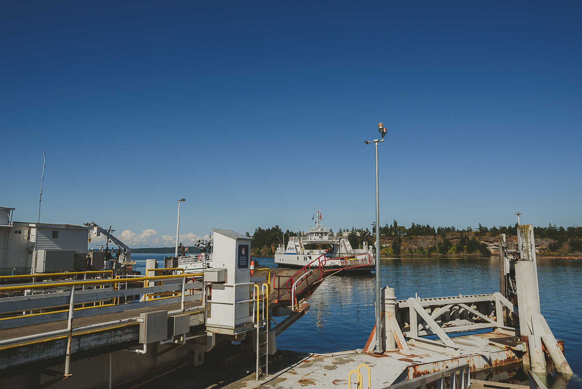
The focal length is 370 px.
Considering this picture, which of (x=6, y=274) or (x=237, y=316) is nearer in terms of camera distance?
(x=237, y=316)

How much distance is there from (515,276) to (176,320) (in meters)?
15.5

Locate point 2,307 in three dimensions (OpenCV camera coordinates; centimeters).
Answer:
(-457, 180, 587)

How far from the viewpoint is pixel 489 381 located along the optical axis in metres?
11.8

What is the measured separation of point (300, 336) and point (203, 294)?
15.3 meters

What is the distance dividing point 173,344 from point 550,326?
25669mm

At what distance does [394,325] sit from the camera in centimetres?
1377

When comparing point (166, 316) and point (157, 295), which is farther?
point (157, 295)

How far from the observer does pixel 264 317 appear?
1065 centimetres

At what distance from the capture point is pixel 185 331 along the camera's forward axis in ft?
27.6

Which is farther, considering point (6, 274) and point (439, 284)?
point (439, 284)

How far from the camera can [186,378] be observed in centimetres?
1038

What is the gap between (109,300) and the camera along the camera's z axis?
14.8m

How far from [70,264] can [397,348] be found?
23434 mm

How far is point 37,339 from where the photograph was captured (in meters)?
6.02

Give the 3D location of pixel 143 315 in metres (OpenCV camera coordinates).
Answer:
(-3.08, 2.54, 7.73)

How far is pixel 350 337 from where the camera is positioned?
2239cm

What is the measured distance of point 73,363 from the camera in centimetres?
797

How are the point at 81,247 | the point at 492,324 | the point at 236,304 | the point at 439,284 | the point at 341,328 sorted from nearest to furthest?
the point at 236,304
the point at 492,324
the point at 341,328
the point at 81,247
the point at 439,284

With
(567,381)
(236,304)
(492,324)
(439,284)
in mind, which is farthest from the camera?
(439,284)

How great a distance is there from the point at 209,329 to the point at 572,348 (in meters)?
20.1

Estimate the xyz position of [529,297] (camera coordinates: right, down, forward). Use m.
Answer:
(9.51, 4.12, 14.77)

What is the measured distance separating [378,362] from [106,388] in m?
7.82
